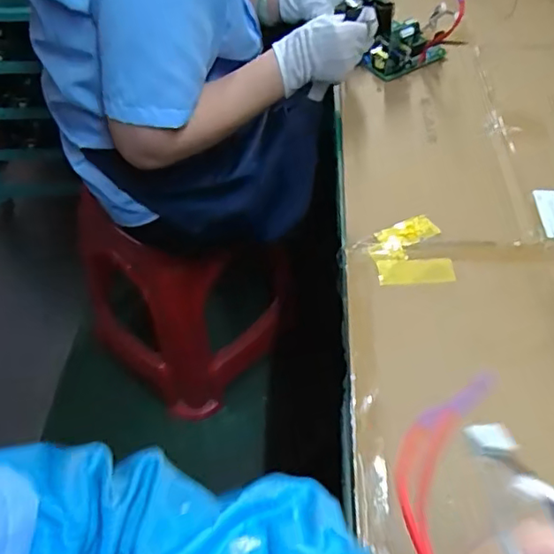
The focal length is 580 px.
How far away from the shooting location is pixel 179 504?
0.36m

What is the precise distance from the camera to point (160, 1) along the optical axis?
546 mm

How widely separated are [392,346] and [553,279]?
0.18m

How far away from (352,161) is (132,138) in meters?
0.29

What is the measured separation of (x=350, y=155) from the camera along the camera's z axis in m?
0.76

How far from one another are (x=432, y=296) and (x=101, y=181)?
0.48 metres

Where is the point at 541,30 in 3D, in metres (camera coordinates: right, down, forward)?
(0.417, -0.391, 0.855)

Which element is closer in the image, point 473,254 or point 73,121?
point 473,254

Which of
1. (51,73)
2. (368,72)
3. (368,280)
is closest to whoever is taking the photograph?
(368,280)

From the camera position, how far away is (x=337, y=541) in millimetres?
322

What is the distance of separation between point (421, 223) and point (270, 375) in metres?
0.70

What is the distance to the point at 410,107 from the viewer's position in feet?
2.39

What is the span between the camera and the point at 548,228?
60.5 cm

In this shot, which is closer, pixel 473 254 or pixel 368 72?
pixel 473 254

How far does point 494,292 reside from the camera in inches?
21.55

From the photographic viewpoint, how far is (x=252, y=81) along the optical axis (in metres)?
0.68

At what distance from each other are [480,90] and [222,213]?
1.301 ft

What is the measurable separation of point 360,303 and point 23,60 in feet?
3.47

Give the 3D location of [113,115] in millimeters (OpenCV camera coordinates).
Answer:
(-175, -177, 619)

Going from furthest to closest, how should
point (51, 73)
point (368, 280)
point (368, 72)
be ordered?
point (368, 72) → point (51, 73) → point (368, 280)

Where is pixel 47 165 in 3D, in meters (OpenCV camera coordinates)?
(-0.571, -0.288, 1.463)

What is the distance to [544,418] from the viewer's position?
1.564 feet
